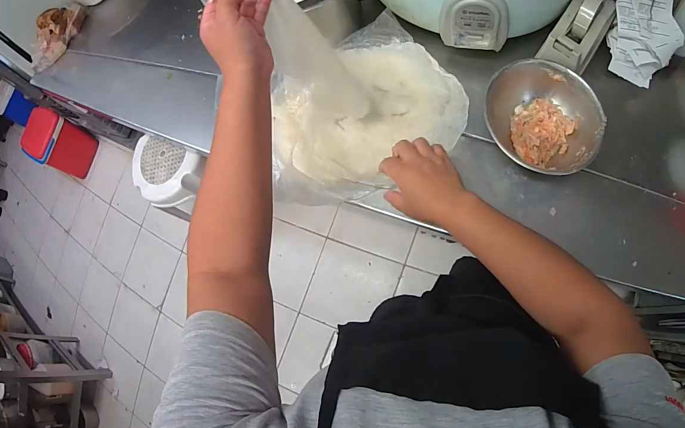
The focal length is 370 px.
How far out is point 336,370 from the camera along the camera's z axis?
244mm

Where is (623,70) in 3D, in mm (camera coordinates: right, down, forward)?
(472, -225, 439)

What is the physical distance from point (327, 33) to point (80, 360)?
205.6 cm

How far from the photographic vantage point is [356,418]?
208 mm

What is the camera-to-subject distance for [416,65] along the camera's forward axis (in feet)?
1.750

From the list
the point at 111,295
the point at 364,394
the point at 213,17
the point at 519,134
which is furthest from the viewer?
the point at 111,295

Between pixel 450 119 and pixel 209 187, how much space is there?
1.092ft

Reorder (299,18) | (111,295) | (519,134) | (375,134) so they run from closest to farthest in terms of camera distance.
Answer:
(299,18), (519,134), (375,134), (111,295)

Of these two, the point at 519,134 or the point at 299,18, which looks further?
the point at 519,134

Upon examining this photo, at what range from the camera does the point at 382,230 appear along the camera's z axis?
1.320 m

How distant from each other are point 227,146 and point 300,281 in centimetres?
108.3

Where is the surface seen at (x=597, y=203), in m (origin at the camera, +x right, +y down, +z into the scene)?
(0.357, -0.003, 0.421)

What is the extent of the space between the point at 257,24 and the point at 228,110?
10.7 cm

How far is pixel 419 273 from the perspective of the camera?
1.265 m

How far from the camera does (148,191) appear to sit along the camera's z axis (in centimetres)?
107.7

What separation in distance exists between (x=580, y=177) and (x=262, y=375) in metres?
0.467

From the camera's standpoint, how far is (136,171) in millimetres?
1119

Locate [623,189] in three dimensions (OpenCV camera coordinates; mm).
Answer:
(405, -21, 412)

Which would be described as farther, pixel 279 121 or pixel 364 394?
pixel 279 121

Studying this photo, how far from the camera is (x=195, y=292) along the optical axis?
31.1 cm

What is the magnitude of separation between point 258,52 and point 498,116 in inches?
12.82

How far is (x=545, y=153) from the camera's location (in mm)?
440
